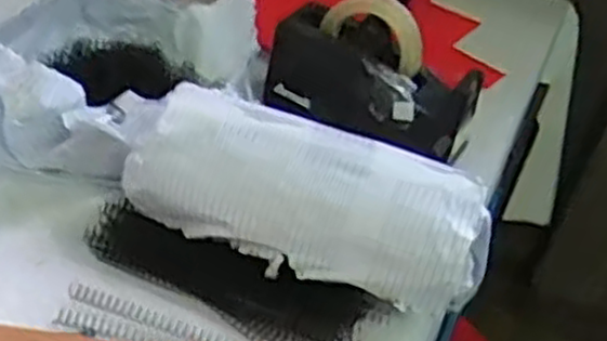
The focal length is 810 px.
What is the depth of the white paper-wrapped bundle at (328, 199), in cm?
61.4
